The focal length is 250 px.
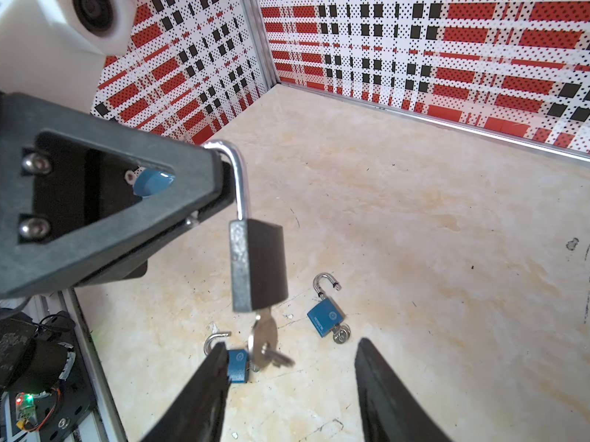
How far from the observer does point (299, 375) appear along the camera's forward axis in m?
0.319

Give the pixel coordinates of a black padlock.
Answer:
[263,264]

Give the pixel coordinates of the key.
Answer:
[265,341]

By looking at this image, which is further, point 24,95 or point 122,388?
point 122,388

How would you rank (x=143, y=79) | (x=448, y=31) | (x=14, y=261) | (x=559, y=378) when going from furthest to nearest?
(x=143, y=79)
(x=448, y=31)
(x=559, y=378)
(x=14, y=261)

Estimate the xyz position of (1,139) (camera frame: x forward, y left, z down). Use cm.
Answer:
(8.0, 9.9, -2.6)

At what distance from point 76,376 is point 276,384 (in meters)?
0.308

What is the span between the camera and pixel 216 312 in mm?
391

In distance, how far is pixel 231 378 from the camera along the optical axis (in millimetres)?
320

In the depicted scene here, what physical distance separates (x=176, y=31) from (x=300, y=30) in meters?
0.307

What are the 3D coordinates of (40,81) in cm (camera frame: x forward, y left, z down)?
(10.7, 11.4, -5.9)

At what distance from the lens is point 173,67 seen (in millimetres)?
605

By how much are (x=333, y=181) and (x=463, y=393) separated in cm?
34.6

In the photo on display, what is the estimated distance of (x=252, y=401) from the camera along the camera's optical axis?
0.314 metres

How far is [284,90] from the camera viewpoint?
73.6 centimetres

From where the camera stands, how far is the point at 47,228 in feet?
0.274

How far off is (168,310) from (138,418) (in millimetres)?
134

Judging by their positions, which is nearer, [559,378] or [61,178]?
[61,178]

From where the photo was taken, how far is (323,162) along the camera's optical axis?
528 mm
